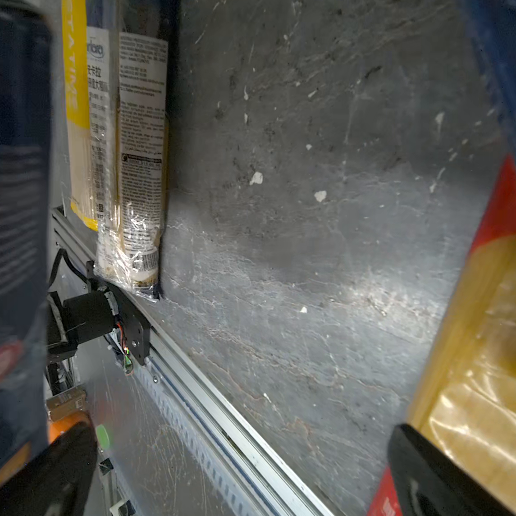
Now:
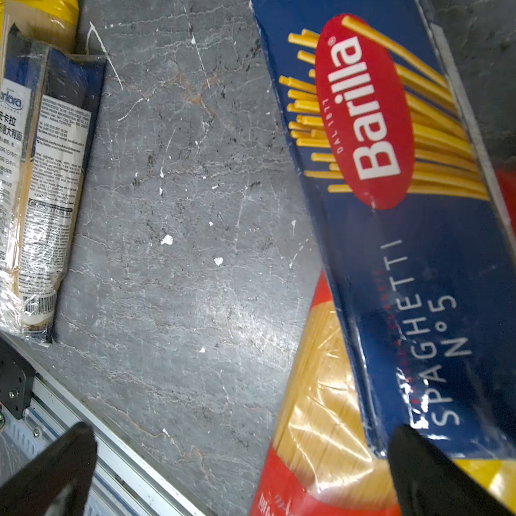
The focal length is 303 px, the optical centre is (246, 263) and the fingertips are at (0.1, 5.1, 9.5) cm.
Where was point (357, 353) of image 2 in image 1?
out of view
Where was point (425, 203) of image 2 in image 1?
out of view
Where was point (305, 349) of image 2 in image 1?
[461, 313]
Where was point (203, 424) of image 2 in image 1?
[308, 395]
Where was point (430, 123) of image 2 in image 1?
out of view
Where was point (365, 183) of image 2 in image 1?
out of view
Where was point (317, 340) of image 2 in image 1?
[487, 301]
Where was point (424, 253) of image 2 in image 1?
out of view
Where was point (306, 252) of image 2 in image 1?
[463, 162]
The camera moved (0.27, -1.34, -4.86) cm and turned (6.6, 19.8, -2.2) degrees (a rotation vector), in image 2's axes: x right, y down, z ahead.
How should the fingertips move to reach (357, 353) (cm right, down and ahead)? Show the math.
In image 1: out of view, so can't triangulate
Depth by eye ≈ 13.1 cm
Right of the camera ≈ 4.8 cm
Down from the camera ≈ 3.6 cm
From the fingertips = (right, down, depth) − fingertips = (4.8, 3.6, 13.1) − (0.1, 5.1, 9.5) = (4.7, -1.5, 3.6) cm
Is that point where the fingertips would close? no
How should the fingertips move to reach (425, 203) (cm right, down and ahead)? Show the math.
In image 1: out of view, so can't triangulate
Depth by eye ≈ 11.9 cm
Right of the camera ≈ 7.0 cm
Down from the camera ≈ -2.2 cm
From the fingertips = (right, down, depth) − fingertips = (7.0, -2.2, 11.9) − (0.1, 5.1, 9.5) = (6.9, -7.3, 2.4) cm
Is that point where the fingertips would close? no
